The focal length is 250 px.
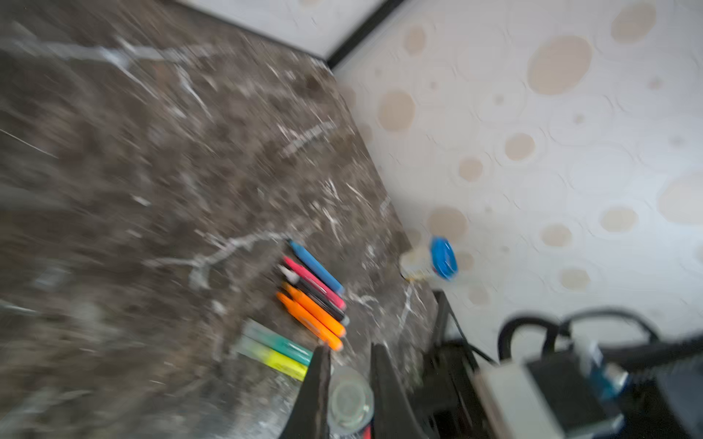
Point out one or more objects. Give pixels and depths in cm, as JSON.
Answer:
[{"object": "blue-lidded jar", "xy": [441, 258], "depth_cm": 53.9}, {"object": "translucent pen cap", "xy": [350, 397], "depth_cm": 6.8}]

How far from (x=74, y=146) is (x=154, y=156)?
0.056 metres

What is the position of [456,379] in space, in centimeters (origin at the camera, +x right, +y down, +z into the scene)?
(8.0, 11.2, 18.2)

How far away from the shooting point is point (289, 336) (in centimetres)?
30.8

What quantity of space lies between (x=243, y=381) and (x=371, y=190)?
460 mm

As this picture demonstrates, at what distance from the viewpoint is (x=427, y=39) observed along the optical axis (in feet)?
1.989

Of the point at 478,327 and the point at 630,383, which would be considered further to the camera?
the point at 478,327

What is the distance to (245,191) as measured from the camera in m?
0.327

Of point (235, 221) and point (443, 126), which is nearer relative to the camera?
point (235, 221)

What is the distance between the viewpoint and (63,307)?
176mm

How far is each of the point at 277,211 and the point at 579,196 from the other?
66.1 centimetres

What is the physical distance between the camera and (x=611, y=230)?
0.549 meters

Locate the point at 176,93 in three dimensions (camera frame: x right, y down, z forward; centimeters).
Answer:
(-20.7, -14.2, 29.6)

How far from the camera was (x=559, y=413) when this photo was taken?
11.1cm

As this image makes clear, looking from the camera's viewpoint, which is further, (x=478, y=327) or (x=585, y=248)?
(x=478, y=327)

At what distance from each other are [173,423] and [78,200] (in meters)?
0.187

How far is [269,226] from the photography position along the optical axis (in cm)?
33.9

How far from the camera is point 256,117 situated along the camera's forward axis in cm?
38.7
